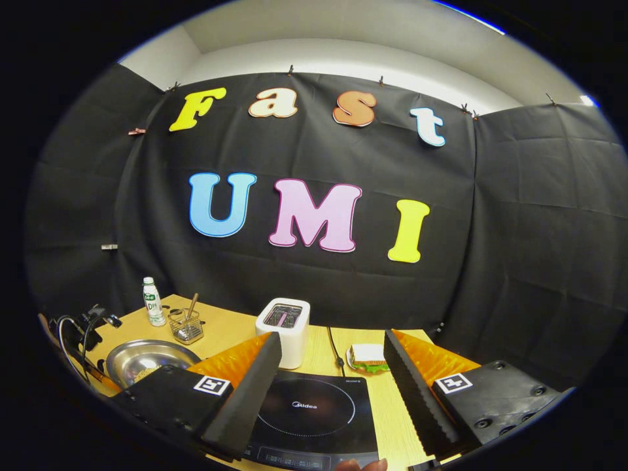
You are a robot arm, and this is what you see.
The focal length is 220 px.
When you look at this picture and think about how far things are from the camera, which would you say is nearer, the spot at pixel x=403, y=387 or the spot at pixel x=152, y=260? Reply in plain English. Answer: the spot at pixel x=403, y=387
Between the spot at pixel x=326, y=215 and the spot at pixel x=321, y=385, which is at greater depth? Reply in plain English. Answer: The spot at pixel x=326, y=215 is further.
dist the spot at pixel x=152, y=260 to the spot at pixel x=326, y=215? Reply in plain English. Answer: 96.1 centimeters
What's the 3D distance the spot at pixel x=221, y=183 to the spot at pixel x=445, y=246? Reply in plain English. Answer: They're about 113.8 centimeters apart.
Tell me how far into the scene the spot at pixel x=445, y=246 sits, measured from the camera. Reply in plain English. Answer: I'd say 90.3 centimeters.
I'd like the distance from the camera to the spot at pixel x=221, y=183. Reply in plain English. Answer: Depth: 92.2 centimeters.
